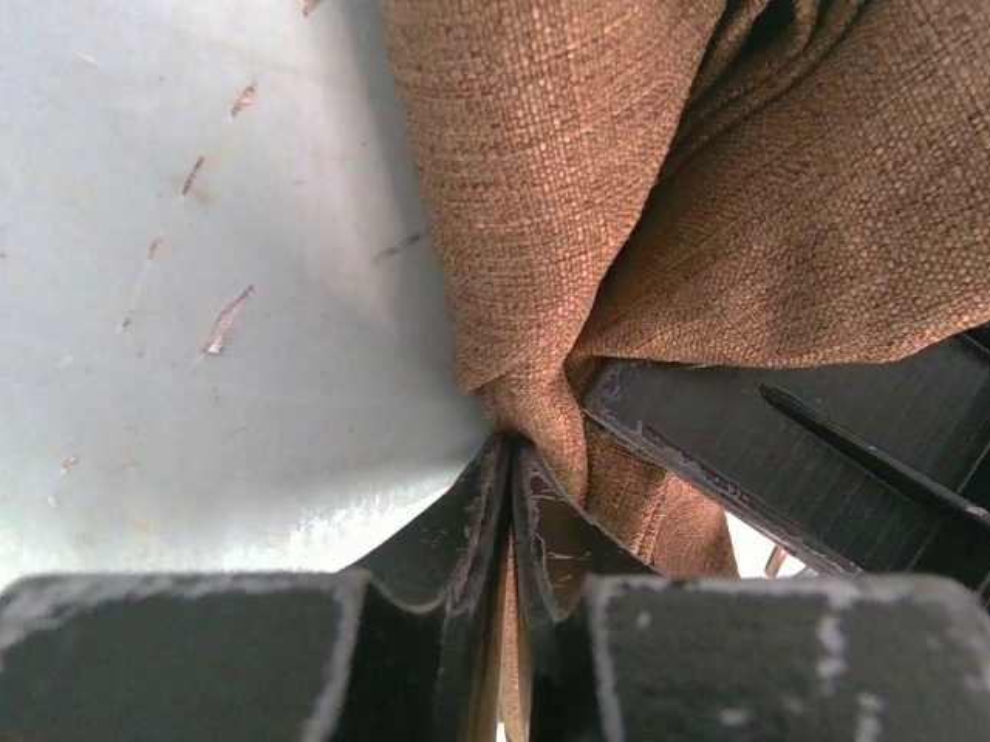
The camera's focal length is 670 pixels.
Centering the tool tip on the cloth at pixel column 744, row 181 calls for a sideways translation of 4 cm to the right.
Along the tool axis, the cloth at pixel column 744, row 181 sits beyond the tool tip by 1 cm.
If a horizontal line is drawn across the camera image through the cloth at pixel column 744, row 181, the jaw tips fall below it.
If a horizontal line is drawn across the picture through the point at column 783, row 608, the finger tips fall above it.
